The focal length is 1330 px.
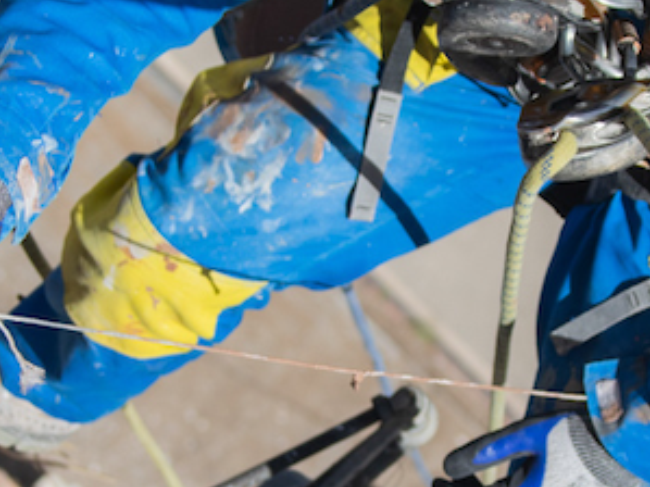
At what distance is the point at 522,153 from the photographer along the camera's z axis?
124 inches

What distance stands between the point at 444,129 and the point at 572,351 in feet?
2.03

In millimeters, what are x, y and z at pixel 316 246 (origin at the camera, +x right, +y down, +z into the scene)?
(-17, 5, 3183)

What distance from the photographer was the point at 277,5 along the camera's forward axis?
11.5ft

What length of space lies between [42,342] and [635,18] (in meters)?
1.67

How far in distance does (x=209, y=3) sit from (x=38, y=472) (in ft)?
9.87

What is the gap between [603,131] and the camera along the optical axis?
2.88m

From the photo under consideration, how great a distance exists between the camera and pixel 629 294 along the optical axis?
309cm

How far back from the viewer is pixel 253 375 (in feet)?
20.6

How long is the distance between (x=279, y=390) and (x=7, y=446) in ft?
8.85

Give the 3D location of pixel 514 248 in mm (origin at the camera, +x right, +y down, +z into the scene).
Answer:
(395, 9, 2753)

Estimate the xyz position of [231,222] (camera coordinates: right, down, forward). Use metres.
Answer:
(-0.21, -0.05, 3.08)

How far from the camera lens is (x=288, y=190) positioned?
10.2 feet

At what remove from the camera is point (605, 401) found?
2958 mm

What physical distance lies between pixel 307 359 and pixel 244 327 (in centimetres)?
45

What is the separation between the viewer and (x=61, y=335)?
335 centimetres

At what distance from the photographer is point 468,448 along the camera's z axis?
3.00 metres

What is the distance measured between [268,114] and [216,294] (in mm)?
445
